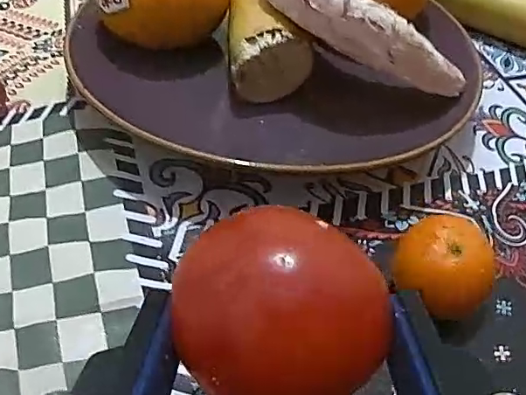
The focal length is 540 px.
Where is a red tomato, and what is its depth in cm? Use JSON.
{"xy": [281, 311], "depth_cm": 9.8}
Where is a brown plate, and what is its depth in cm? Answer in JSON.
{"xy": [349, 118], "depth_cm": 22.7}
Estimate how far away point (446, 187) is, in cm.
21.6
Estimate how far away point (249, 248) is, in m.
0.106
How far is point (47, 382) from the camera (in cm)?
13.9
